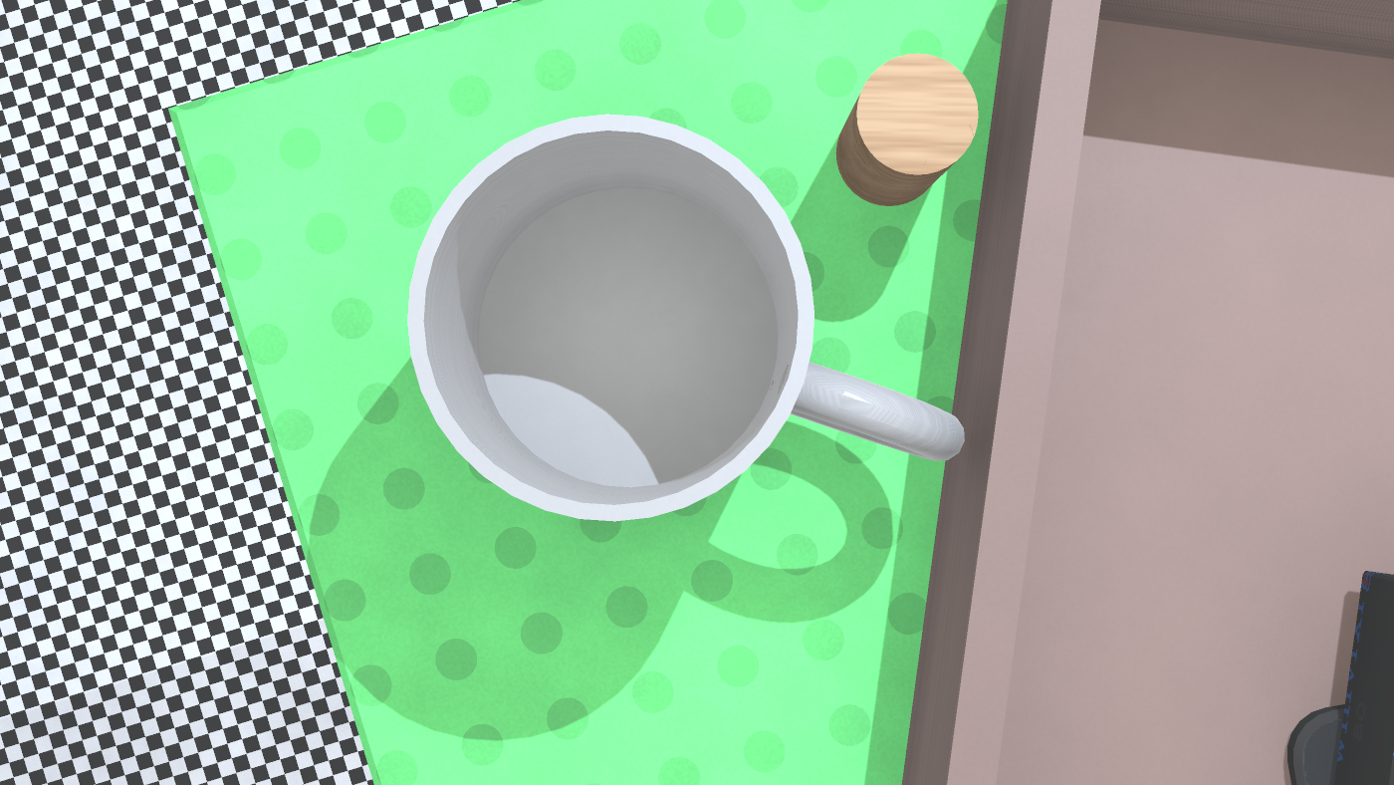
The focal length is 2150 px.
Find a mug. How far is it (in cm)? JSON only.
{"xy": [628, 324], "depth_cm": 49.3}
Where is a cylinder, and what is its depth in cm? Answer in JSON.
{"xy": [906, 129], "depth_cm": 43.3}
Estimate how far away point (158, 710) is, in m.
1.25
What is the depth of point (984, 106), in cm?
49.7
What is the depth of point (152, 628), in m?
1.25
